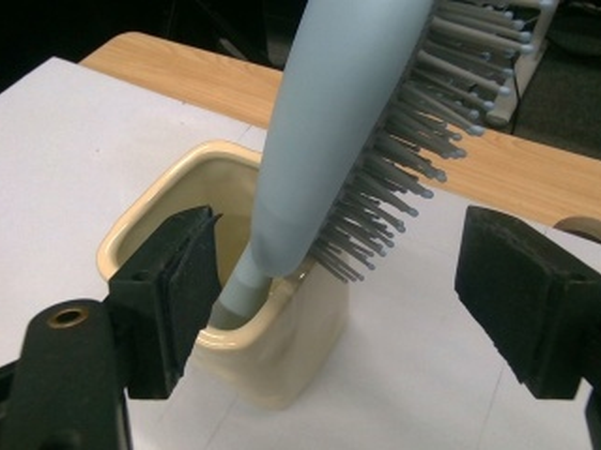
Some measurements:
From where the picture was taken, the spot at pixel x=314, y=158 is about 106 mm away.
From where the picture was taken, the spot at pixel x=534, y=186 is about 308 mm away.
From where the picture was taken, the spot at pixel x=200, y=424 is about 218 mm away.
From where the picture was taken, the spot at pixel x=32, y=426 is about 47 mm away.
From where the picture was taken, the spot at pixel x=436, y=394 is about 213 mm away.
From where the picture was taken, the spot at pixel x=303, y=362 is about 182 mm away.
